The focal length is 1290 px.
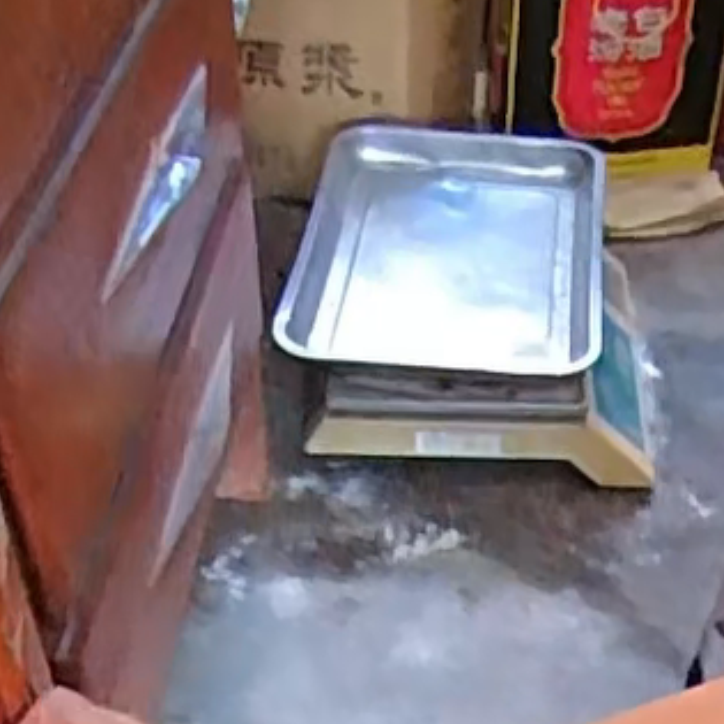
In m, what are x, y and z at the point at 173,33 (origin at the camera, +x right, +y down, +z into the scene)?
(-0.192, -0.336, 1.343)

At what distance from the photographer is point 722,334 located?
1291 mm

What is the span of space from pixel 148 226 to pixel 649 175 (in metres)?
0.954

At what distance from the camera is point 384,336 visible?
1.083 m

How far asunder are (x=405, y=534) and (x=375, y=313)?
193 mm

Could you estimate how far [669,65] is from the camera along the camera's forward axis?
4.676 ft

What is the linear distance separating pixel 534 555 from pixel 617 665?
0.153 m

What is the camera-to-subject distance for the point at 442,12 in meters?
1.375

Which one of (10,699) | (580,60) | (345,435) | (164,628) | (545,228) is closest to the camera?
(10,699)

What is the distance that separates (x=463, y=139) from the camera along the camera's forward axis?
1.318 metres

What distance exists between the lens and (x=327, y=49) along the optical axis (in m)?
1.366

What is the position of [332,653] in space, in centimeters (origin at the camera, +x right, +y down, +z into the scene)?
(-2.3, 22.9, 99.8)

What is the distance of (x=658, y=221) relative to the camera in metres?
1.423

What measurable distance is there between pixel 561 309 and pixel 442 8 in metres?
0.403

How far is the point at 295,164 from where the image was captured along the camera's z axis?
1.460 metres

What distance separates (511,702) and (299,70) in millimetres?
735

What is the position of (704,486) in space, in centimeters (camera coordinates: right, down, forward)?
(30.9, 11.2, 114.3)

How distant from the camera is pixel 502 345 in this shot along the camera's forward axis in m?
1.084

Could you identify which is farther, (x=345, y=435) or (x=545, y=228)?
(x=545, y=228)

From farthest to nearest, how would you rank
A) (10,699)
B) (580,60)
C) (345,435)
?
(580,60) → (345,435) → (10,699)

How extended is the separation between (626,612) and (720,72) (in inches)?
28.11

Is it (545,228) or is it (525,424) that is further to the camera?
(545,228)

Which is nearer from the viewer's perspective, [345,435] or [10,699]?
[10,699]
